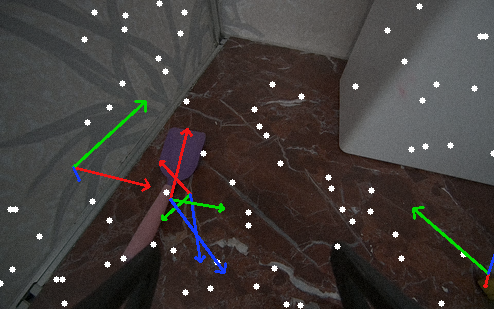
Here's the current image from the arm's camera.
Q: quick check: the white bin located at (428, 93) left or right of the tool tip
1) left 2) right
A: 2
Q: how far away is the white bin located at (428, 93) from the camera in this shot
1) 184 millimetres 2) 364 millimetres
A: 1
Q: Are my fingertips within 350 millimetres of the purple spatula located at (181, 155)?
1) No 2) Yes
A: 2
